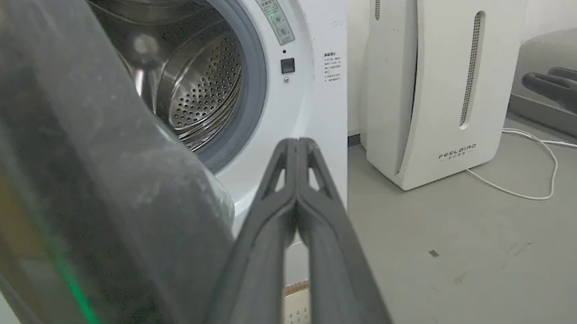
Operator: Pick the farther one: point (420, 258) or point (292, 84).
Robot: point (420, 258)
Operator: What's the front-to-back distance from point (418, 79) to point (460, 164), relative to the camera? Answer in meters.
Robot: roughly 0.213 m
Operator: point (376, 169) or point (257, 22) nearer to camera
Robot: point (257, 22)
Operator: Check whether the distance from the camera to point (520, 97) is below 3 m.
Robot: yep
